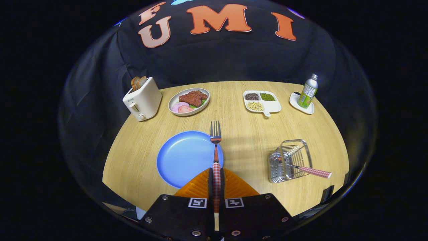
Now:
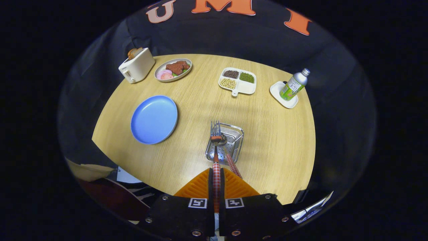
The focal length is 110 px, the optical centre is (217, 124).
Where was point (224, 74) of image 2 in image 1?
[246, 98]
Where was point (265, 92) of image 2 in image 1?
[287, 106]
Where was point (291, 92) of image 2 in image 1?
[309, 98]
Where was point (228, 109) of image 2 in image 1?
[267, 130]
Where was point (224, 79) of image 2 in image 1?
[249, 103]
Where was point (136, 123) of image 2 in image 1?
[163, 167]
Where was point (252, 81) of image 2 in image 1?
[273, 99]
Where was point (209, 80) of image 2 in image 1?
[233, 106]
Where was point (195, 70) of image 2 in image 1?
[214, 99]
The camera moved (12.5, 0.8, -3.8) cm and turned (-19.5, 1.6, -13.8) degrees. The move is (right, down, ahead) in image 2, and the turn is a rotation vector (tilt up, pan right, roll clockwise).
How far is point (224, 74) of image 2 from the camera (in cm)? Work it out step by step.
Same point in image 1: (246, 98)
Lens distortion: too large to triangulate
Depth by eye: about 42.3 cm
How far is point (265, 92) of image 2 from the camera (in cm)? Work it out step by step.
Same point in image 1: (287, 106)
Lens distortion: too large to triangulate
Depth by eye: about 40.6 cm
